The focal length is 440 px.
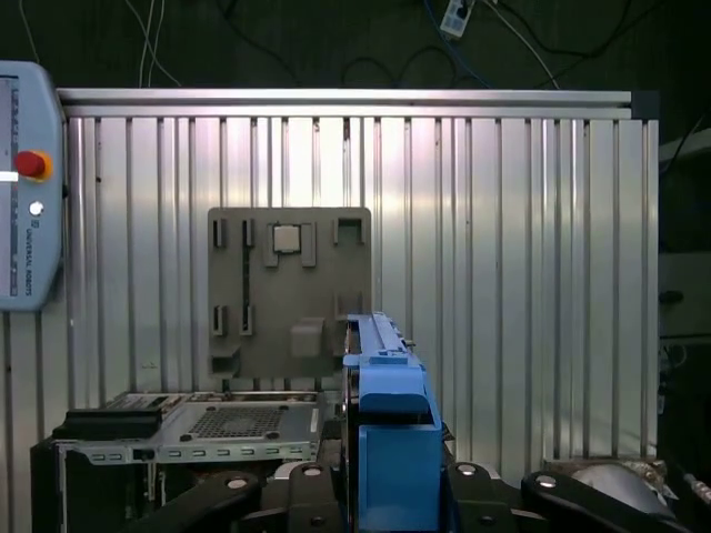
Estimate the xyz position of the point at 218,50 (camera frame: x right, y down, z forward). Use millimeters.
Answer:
(-430, -707, 1398)

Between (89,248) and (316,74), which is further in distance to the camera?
(316,74)

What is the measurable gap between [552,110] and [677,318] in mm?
764

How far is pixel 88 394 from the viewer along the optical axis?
56.6 cm

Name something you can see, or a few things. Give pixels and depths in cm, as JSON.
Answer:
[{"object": "counter", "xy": [501, 278], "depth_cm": 58.2}]

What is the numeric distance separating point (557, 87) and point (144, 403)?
1.50 meters

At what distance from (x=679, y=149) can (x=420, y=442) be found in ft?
4.98

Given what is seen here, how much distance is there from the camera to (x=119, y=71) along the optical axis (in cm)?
139.1

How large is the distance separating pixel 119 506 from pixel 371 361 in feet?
1.86

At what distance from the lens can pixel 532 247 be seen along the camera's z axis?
0.58 meters

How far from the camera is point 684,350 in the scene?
1.42 meters

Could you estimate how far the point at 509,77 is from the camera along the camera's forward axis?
142.6cm

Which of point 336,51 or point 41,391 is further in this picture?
point 336,51

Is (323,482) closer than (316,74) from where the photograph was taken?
Yes

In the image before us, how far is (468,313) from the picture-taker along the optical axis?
581mm

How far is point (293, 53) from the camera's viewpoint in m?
1.40

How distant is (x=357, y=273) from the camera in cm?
56.7

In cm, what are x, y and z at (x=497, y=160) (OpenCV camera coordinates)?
(19.1, -14.7, 58.1)
